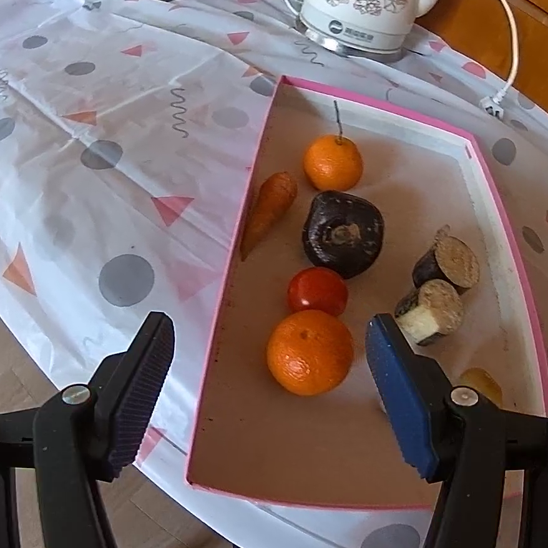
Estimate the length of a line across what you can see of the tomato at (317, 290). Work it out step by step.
Physical size ≈ 3.1 cm
Endpoints: (287, 288), (348, 293)
Size in pixels = √((348 − 287)² + (293 − 288)²) = 61 px
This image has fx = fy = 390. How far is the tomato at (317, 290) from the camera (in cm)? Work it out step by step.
Depth = focal length × physical size / size in pixels = 390 × 3.1 / 61 = 19.8 cm
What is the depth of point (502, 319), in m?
0.219
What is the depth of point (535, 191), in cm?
34.4
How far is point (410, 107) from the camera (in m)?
0.361
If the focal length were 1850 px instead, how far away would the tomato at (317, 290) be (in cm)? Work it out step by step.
Depth = focal length × physical size / size in pixels = 1850 × 3.1 / 61 = 94.0 cm
